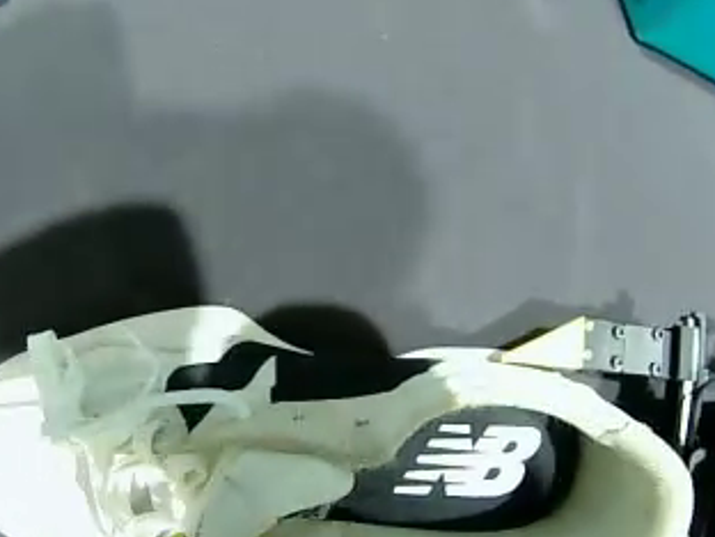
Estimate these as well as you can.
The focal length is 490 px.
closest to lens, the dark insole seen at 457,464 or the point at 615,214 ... the dark insole seen at 457,464
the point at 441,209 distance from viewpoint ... 9 in
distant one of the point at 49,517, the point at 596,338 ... the point at 596,338
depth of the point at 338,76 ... 9 in
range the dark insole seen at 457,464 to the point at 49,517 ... 6 in
